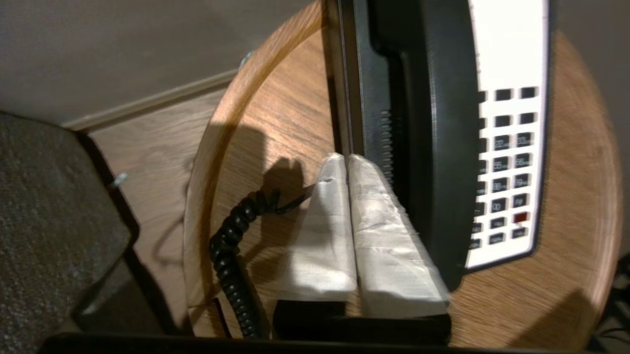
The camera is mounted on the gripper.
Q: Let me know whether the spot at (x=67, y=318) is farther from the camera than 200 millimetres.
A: Yes
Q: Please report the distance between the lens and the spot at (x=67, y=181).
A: 464 millimetres
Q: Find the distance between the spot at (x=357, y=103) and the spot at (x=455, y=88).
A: 48 millimetres
